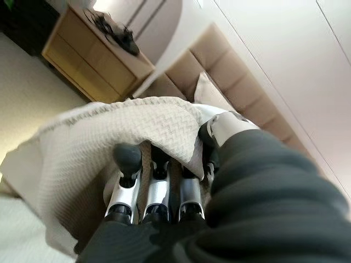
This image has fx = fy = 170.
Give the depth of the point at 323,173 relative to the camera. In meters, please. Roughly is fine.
1.3 meters
